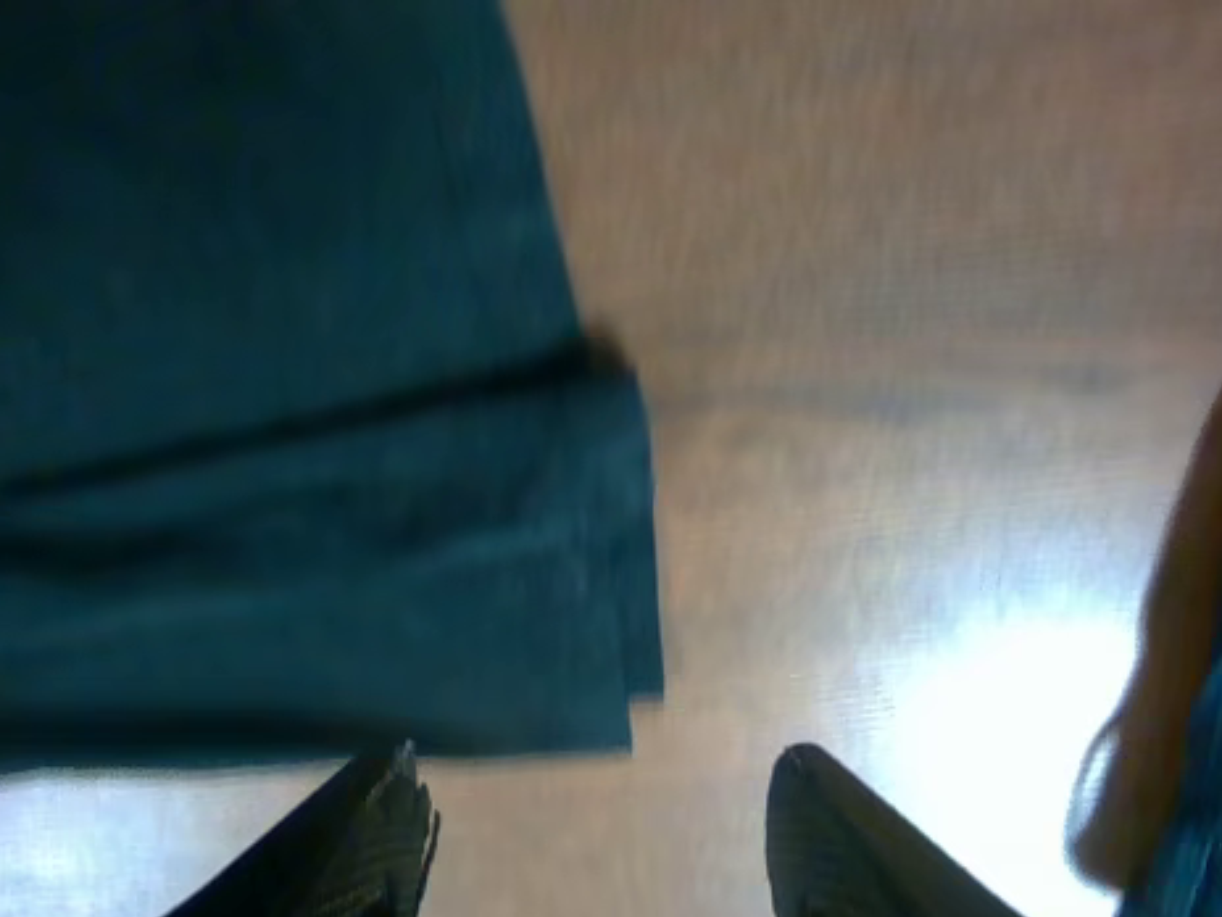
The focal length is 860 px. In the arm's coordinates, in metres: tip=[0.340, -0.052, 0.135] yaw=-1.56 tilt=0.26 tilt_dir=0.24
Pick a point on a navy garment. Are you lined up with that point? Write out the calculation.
Navy garment: at (206, 478)
Going straight down, the gripper lands at: (627, 507)
Offset right in the picture ≈ -0.120 m
Offset up in the picture ≈ 0.005 m
Picture right, in the arm's axes = (cos(yaw), sin(yaw)) = (cos(-1.56), sin(-1.56)) = (0.011, -1.000)
Picture up, in the arm's axes = (-sin(yaw), cos(yaw)) = (1.000, 0.011)
Move = offset right × picture right + offset up × picture up = -0.120 × (0.011, -1.000) + 0.005 × (1.000, 0.011) = (0.004, 0.120) m
Target = tip + move = (0.340, -0.052) + (0.004, 0.120) = (0.344, 0.068) m
Length of the move = √(0.004² + 0.120²) = 0.120 m
Lined up (within 0.02 m)? 0.120 ≥ 0.02, so no
